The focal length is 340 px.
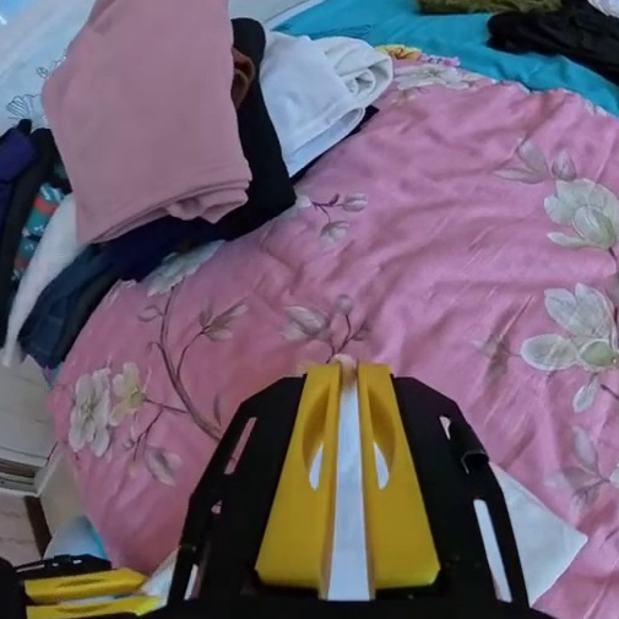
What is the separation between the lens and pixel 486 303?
258 millimetres

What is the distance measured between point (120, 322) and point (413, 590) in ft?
1.503

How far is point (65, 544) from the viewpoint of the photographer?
33.3cm

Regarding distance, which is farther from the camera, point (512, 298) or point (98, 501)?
point (98, 501)

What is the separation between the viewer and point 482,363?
23.7 cm

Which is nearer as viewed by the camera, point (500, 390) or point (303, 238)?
point (500, 390)

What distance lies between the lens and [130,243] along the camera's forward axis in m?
0.376

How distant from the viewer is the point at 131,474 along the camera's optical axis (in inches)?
12.20

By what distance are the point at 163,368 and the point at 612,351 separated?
419 mm

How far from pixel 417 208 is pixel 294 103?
6.96 inches

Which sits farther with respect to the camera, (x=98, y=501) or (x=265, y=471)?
(x=98, y=501)

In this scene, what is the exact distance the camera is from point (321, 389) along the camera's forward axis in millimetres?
103

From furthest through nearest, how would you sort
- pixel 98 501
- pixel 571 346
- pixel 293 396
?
pixel 98 501, pixel 571 346, pixel 293 396

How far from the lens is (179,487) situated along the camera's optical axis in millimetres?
285

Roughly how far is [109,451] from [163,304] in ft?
0.595

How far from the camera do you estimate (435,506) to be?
0.062 metres

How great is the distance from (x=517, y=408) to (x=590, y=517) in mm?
100

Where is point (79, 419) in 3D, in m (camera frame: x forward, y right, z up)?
(0.383, -0.307, -0.131)

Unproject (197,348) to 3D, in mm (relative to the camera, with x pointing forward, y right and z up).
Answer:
(343, -115, -38)

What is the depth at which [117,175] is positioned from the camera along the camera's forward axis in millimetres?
299

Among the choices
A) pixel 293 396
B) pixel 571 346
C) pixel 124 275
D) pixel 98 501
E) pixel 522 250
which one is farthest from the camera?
pixel 124 275

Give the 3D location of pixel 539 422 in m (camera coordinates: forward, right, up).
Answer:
(0.202, 0.166, -0.077)

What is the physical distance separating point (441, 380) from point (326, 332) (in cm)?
10.8
